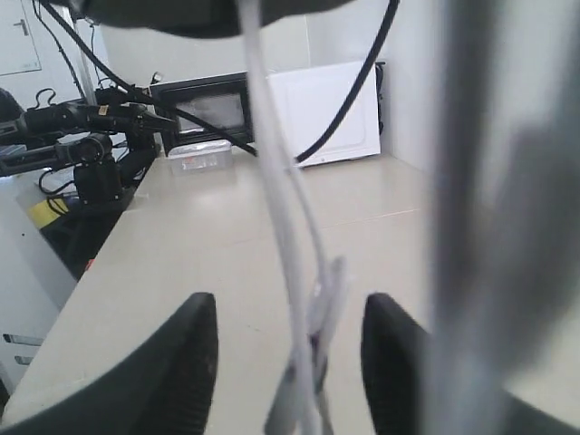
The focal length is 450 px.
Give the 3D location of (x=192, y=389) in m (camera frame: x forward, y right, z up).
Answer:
(0.100, -0.021, -0.042)

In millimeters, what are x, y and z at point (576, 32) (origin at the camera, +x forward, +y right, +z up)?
(530, 339, 199)

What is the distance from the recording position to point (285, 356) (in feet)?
1.579

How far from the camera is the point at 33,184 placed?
4.116 feet

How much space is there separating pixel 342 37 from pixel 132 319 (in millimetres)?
1237

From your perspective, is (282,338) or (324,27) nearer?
(282,338)

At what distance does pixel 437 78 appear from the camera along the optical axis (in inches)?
35.90

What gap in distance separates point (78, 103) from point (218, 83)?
0.562 m

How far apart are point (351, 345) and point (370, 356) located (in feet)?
1.276

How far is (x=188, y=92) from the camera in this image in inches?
61.13

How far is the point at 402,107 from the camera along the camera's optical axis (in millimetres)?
1109

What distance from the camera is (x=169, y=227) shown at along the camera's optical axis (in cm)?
92.1

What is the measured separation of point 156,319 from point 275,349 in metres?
0.185

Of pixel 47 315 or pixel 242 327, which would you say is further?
pixel 47 315

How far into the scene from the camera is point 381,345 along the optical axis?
105 mm

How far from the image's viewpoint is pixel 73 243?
1.211m

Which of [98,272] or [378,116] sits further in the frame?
[378,116]
